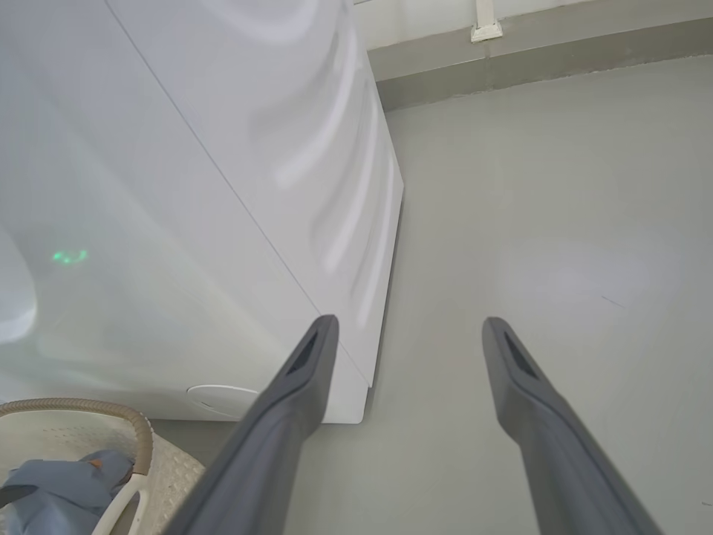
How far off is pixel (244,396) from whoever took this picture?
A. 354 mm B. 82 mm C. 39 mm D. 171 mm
A
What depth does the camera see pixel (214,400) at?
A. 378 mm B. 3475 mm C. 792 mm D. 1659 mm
A
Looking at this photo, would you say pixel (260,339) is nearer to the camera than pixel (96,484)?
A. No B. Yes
B
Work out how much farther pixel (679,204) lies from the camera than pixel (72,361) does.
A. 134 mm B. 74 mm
B
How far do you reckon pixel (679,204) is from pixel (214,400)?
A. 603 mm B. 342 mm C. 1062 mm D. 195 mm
A
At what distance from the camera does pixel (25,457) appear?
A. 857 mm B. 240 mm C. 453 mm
C
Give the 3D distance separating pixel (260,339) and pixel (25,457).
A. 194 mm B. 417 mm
B
